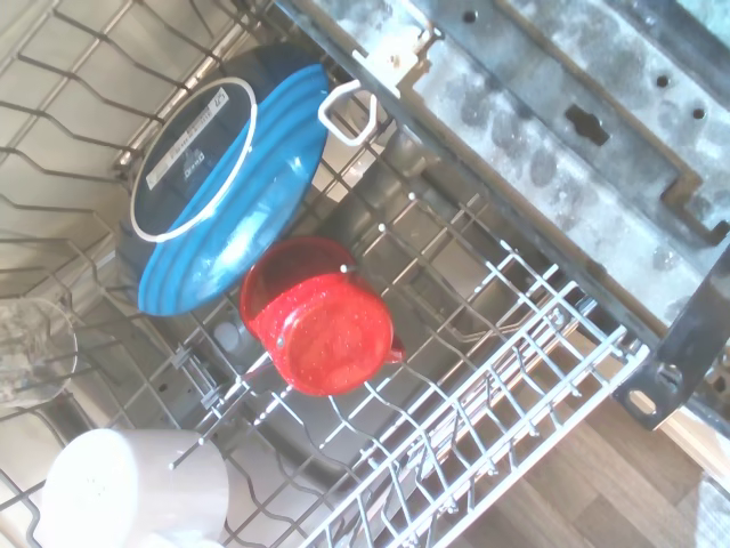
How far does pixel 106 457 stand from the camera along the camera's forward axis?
1.476 ft

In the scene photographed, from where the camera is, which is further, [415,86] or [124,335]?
[124,335]

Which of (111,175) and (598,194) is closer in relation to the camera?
(598,194)

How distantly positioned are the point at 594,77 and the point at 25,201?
0.386 meters

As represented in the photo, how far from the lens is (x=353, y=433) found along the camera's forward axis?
0.541 m

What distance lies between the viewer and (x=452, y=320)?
0.508 metres

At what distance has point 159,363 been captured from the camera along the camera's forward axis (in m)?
0.561

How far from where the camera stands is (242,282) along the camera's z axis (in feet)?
1.570

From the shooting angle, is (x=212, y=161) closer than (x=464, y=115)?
No

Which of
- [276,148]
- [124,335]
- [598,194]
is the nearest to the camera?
[598,194]

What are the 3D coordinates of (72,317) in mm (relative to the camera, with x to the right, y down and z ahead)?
(-248, 33, 565)

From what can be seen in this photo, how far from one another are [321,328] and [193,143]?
0.144 meters

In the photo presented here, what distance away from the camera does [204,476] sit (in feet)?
1.566

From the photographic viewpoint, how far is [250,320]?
0.460 metres

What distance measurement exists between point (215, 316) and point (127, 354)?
84 millimetres

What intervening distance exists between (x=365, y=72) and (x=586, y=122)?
9.7 cm

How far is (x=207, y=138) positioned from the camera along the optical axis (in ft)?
1.407

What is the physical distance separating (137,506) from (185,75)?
0.297 meters

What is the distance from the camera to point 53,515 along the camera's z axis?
460 millimetres

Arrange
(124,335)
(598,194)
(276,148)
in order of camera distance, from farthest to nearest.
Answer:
(124,335) → (276,148) → (598,194)

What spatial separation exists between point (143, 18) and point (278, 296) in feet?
0.631

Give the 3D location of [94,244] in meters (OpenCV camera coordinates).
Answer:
(-0.234, -0.028, 0.573)

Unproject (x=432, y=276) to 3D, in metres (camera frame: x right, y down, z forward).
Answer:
(0.043, -0.001, 0.504)
